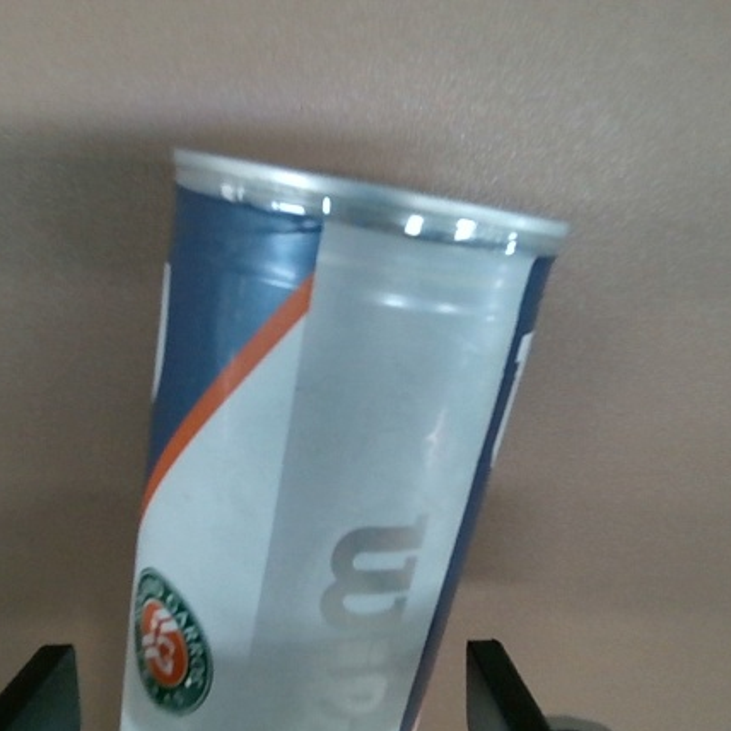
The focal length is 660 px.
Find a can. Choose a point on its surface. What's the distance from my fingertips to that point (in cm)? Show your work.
Where the fingertips would meet: at (272, 653), depth ≈ 16.4 cm
Can: at (349, 320), depth ≈ 10.3 cm
Ahead = object depth − fingertip depth = 10.3 − 16.4 = -6.1 cm
Right of the fingertips ≈ 1.6 cm
Down from the fingertips ≈ -7.4 cm
Straight-line distance = √(ahead² + right² + down²) = √((-6.1)² + 1.6² + (-7.4)²) = 9.7 cm
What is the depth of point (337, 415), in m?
0.109
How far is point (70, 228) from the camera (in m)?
0.167
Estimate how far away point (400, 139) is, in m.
0.159
